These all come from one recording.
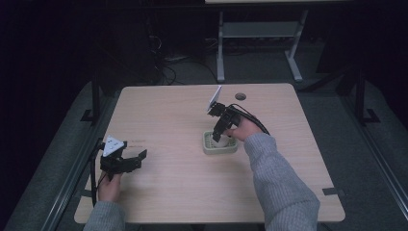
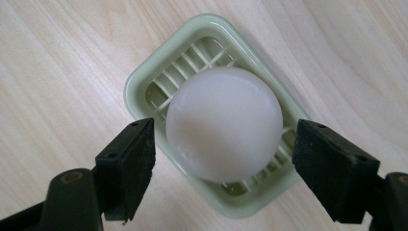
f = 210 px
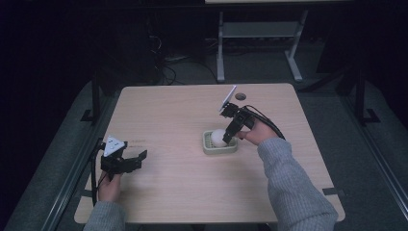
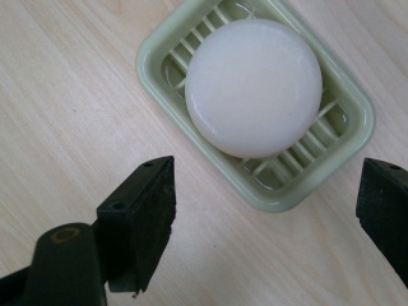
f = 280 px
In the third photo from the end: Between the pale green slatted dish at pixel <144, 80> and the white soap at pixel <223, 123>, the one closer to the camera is the white soap.
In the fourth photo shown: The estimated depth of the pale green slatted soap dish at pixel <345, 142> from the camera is 6 inches.
